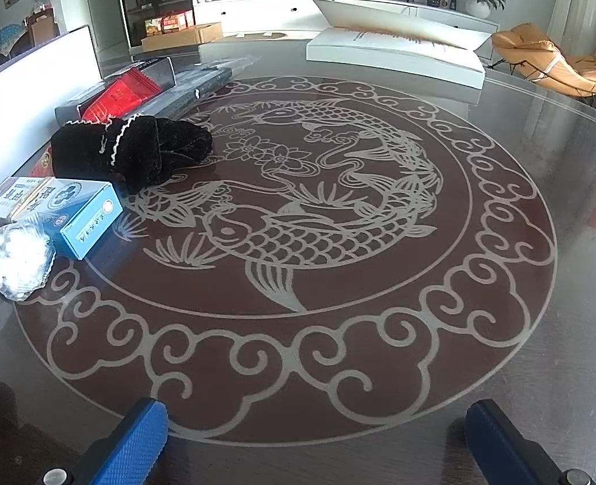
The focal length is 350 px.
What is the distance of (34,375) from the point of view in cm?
12.1

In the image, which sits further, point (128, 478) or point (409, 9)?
point (409, 9)

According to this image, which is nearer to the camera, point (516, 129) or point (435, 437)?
point (435, 437)

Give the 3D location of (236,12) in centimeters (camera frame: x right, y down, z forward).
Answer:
(-52.3, -195.7, 247.9)

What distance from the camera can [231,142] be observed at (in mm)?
244

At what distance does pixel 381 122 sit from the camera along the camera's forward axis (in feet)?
0.862

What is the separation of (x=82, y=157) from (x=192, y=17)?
3146 millimetres

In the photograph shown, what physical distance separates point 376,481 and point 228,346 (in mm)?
75

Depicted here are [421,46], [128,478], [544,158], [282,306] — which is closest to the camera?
[128,478]

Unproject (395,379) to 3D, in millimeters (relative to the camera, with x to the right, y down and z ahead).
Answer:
(36, 49, 118)

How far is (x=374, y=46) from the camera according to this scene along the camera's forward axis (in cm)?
36.5

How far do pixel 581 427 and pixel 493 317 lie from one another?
6.5 cm

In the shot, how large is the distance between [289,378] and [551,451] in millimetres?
108

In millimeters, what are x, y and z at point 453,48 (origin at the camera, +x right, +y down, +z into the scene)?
(203, -273, 396)

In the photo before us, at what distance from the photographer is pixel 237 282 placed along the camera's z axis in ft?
0.505

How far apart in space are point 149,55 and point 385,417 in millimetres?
652

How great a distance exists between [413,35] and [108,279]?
464 millimetres

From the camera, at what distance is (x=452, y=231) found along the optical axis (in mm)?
174

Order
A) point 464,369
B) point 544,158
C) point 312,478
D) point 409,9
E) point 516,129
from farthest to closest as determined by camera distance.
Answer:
1. point 409,9
2. point 516,129
3. point 544,158
4. point 464,369
5. point 312,478

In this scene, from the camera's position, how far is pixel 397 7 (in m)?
2.130

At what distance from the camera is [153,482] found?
9.2cm

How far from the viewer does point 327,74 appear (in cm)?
35.1

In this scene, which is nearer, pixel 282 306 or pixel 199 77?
pixel 282 306
